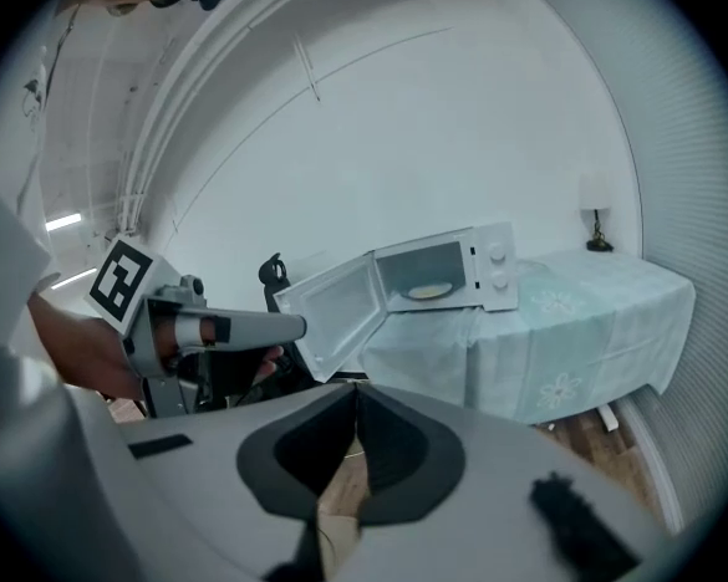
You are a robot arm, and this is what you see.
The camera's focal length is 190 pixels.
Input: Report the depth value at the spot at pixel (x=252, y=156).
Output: around 106.2 centimeters
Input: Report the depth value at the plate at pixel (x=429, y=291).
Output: around 61.3 centimeters
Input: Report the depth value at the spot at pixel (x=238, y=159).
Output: around 110.3 centimeters
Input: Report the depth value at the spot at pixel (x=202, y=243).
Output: around 153.5 centimeters
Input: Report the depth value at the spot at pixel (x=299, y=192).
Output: around 104.7 centimeters
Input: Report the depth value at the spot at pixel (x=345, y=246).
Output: around 107.1 centimeters
